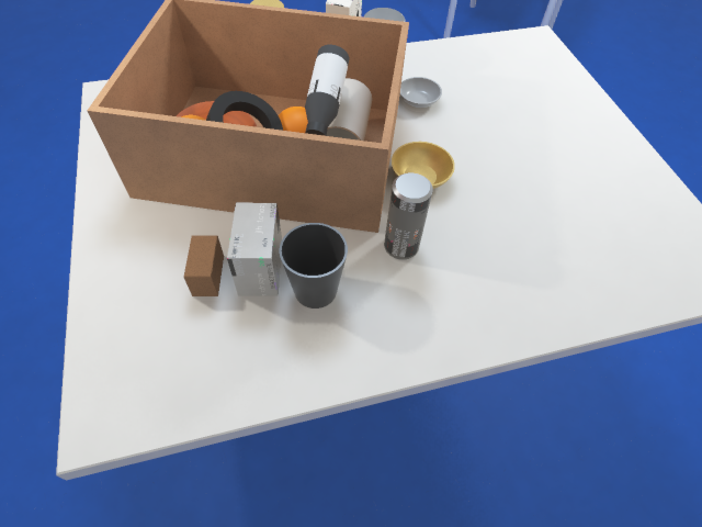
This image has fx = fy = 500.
Range to the spot at column 418, row 67? Tell me briefly. -> Estimated at 1.017 metres.
the camera and the bottle located at column 326, row 88 less than 1.2 metres apart? Yes or no? -> Yes
i need the depth for the cup located at column 314, row 259
Tell me briefly. -> 0.700 metres or so.
Does the camera see the bowl located at column 420, row 91 from a shorter distance than the box located at column 204, row 266? Yes or no? -> No
Estimate how far from the lens the spot at column 337, row 393 is. Tell me briefly. -> The spot at column 337, row 393 sits about 0.623 metres away.
Could you estimate how far the spot at column 349, row 189 is from the camera? Tell me briefly. -> I'd say 0.701 metres.
